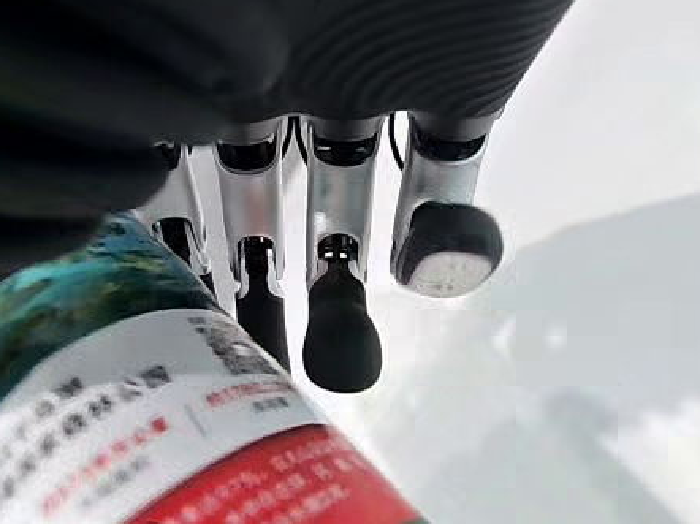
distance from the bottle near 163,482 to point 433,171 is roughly 7.6 cm
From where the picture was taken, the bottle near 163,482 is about 5.0 cm away.
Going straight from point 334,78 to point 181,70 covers 2.5 cm.
